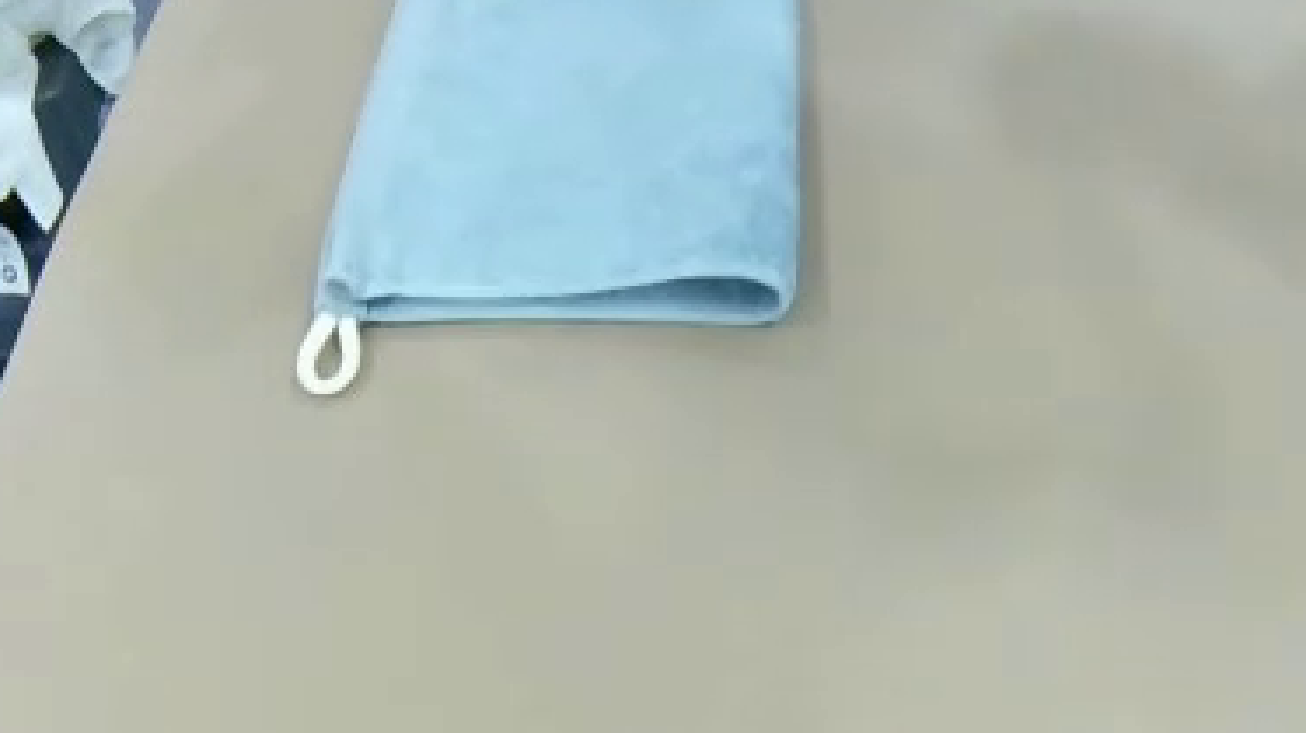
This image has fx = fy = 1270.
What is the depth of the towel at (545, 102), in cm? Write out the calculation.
Physical span: about 17.6 cm
Endpoints: (364, 102), (797, 102)
Span in pixels = 797 - 364 = 433 px
Depth = focal length * physical span / span in pixels = 1270 * 17.6 / 433 = 51.6 cm
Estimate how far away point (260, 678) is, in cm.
36.4
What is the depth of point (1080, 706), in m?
0.355
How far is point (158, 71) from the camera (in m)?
0.522
